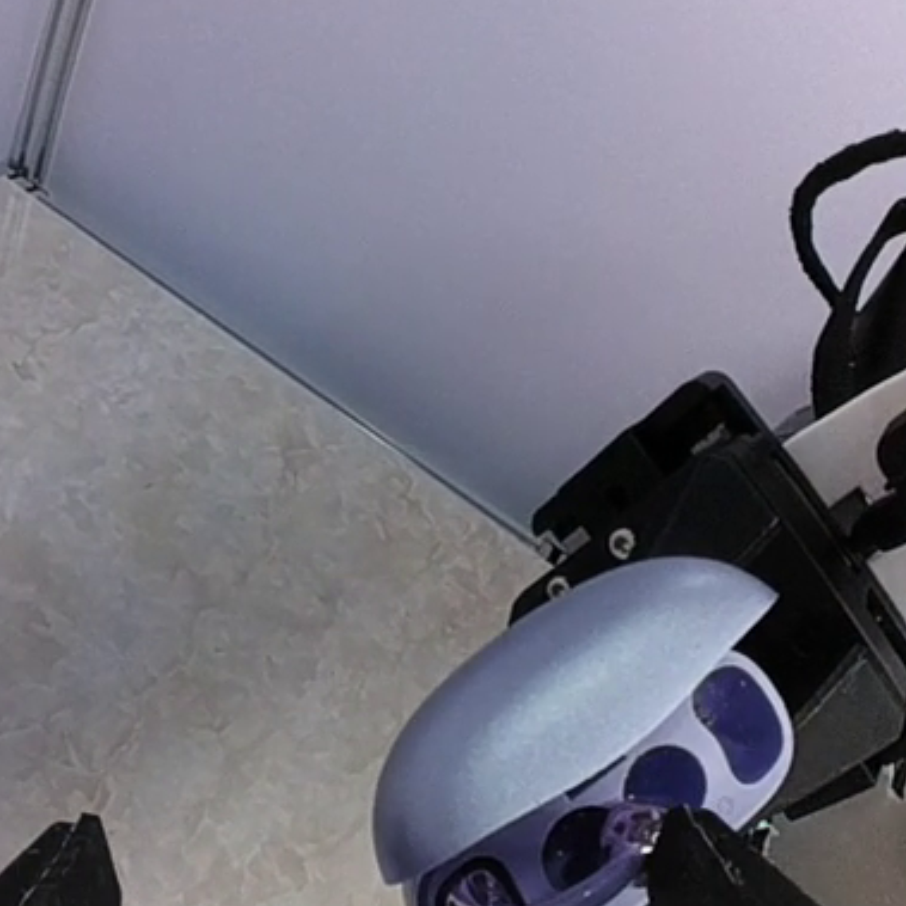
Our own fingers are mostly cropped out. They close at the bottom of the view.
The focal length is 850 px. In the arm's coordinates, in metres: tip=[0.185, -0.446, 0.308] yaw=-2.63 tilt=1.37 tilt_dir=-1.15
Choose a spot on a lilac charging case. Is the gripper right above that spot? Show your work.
Lilac charging case: pixel (615, 708)
Where the gripper would land: (381, 864)
Error right in the picture: about 0.017 m
Error up in the picture: about 0.009 m
Picture right, in the arm's axes = (cos(yaw), sin(yaw)) = (cos(-2.63), sin(-2.63)) = (-0.872, -0.490)
Picture up, in the arm's axes = (-sin(yaw), cos(yaw)) = (0.490, -0.872)
Move = error right * picture right + error up * picture up = 0.017 * (-0.872, -0.490) + 0.009 * (0.490, -0.872) = (-0.010, -0.016) m
Goal = tip + move = (0.185, -0.446) + (-0.010, -0.016) = (0.175, -0.462) m
Length of the move = sqrt((-0.010)^2 + (-0.016)^2) = 0.019 m
Lined up (within 0.02 m)? 0.019 < 0.02, so yes
